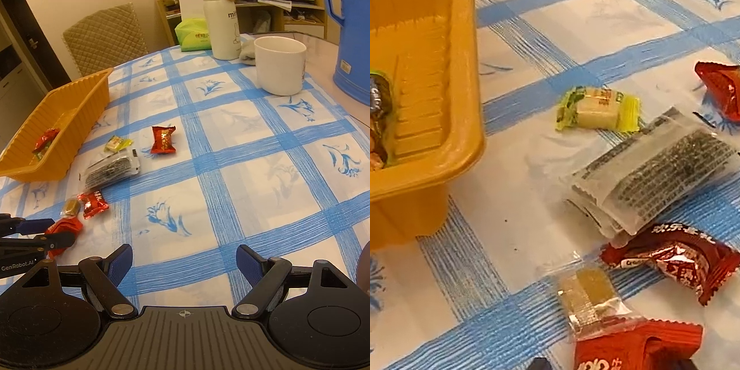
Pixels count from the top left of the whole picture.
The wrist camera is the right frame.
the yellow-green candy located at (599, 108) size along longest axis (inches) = 1.8
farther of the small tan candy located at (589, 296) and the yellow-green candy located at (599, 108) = yellow-green candy
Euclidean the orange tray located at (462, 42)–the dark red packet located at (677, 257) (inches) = 5.2
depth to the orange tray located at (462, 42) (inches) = 7.3
